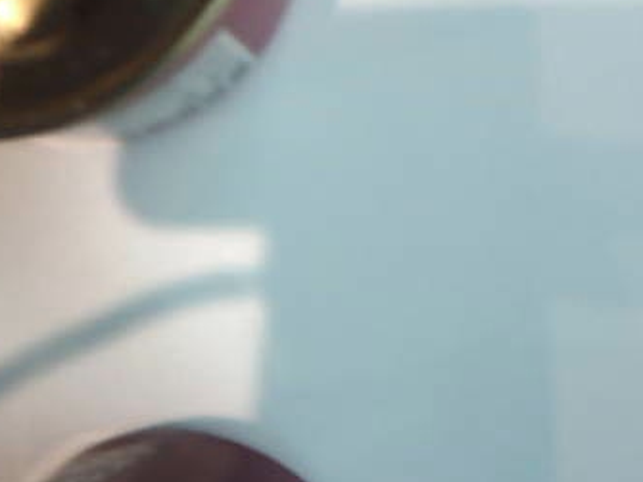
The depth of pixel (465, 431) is eleven centimetres.
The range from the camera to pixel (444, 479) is eleven centimetres.
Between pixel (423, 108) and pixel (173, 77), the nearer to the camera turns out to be pixel (173, 77).
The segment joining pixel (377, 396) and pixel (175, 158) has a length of four centimetres.
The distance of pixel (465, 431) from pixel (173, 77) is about six centimetres.
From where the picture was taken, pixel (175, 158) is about eleven centimetres away.
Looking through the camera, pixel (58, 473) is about eleven centimetres away.
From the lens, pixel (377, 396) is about eleven centimetres away.
